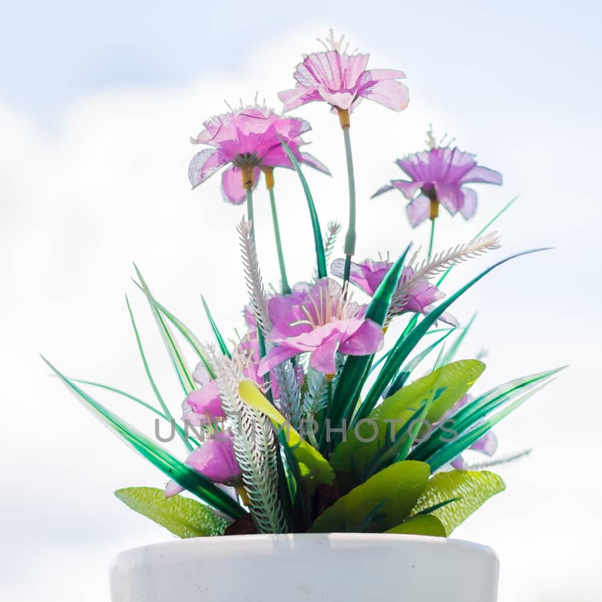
From the lens, the white feathery spike at pixel 252,449 is about 16.4 inches away.
The pot rim at pixel 310,537 sits 15.8 inches from the camera.
Looking through the camera, the green leaf at pixel 362,363 is about 17.3 inches away.
